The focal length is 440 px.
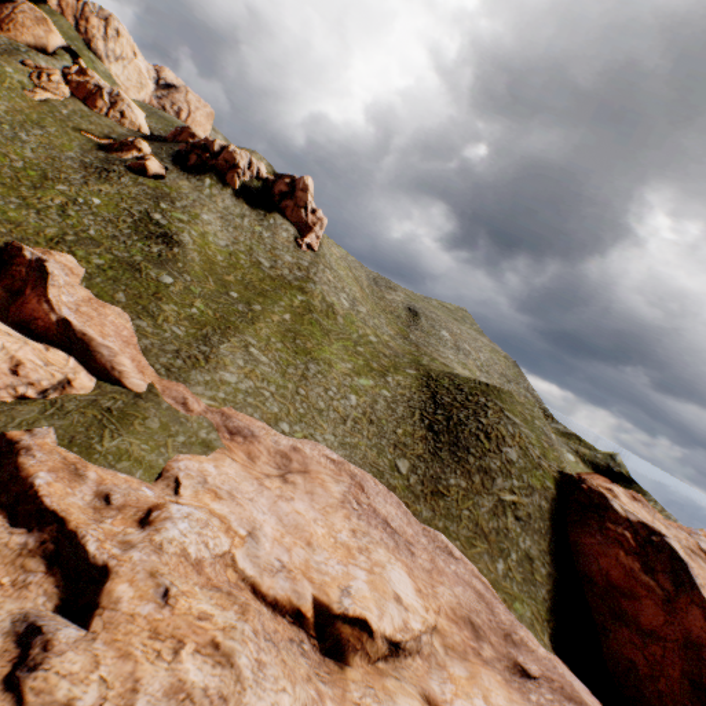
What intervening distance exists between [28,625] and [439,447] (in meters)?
30.1

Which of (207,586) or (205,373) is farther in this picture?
(205,373)

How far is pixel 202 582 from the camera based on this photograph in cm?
1726

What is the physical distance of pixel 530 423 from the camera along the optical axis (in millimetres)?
45267

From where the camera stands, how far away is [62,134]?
55163 mm

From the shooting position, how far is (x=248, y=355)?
122 feet

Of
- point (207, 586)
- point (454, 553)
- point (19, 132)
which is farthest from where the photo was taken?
point (19, 132)

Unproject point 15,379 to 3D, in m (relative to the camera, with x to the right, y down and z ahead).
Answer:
(-18.42, 1.33, 24.72)

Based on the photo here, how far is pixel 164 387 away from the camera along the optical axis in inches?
1151

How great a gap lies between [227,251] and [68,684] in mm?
45635

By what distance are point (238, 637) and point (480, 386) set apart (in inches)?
1448

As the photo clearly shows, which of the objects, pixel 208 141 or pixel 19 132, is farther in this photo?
pixel 208 141

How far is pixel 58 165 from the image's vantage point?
4855cm

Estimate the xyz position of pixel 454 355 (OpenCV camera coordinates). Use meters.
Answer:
(16.27, 0.21, 69.79)

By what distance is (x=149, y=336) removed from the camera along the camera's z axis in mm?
33526

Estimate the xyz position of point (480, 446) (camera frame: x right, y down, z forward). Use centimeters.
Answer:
(1144, 818, 3956)

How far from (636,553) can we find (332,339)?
106 feet

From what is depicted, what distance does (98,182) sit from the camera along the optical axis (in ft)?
162

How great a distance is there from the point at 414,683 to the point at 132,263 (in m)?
38.3

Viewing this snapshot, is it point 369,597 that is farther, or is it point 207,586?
point 369,597

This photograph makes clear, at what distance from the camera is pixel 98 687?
12028mm

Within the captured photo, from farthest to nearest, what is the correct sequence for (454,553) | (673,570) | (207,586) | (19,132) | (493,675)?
(19,132), (673,570), (454,553), (493,675), (207,586)

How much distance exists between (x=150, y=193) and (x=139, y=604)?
1948 inches
